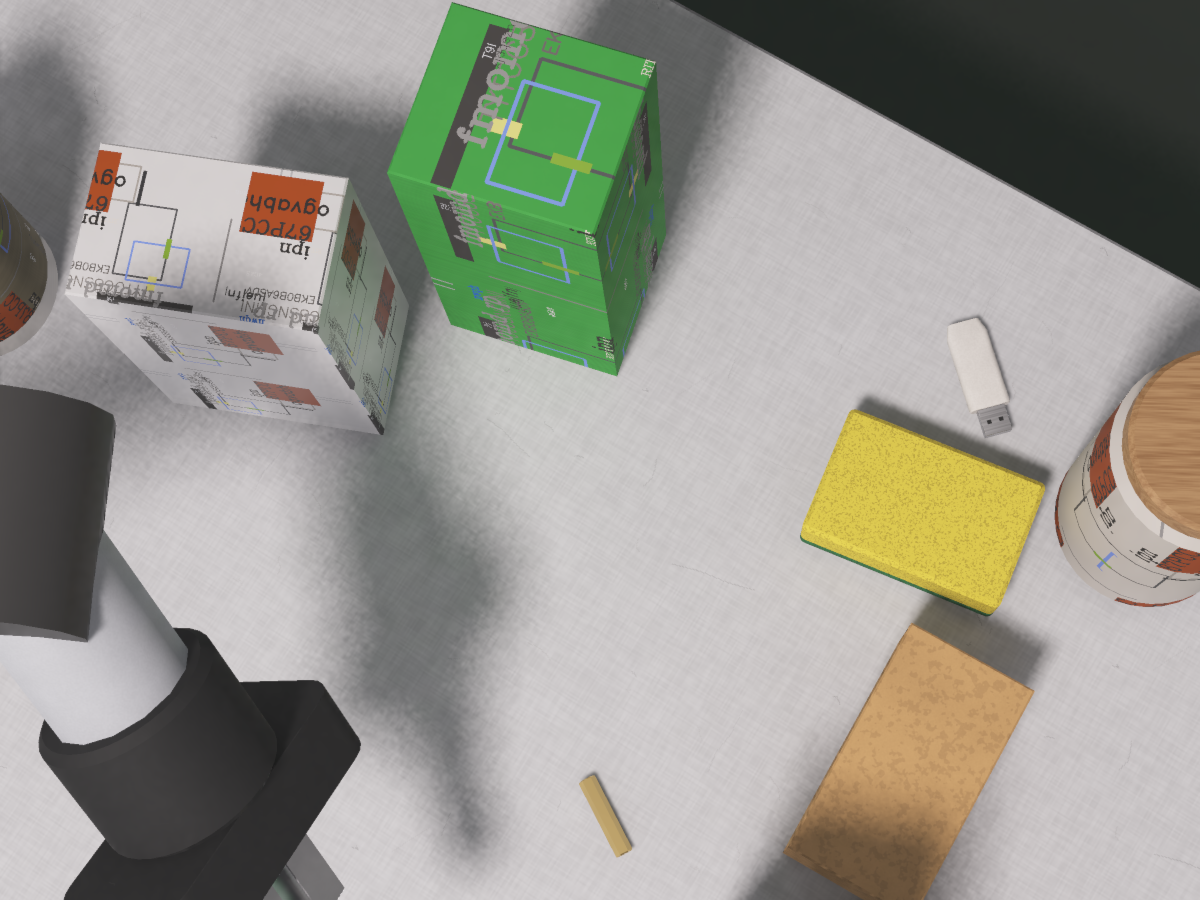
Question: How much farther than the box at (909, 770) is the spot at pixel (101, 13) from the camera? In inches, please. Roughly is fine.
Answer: 6

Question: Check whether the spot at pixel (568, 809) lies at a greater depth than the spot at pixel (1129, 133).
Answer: No

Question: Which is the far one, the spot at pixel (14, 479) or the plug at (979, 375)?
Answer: plug at (979, 375)

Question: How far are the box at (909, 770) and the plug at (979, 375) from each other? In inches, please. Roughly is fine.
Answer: 7

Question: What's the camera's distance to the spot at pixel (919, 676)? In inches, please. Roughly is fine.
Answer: 31

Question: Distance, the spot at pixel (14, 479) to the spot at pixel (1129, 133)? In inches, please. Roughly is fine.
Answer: 32

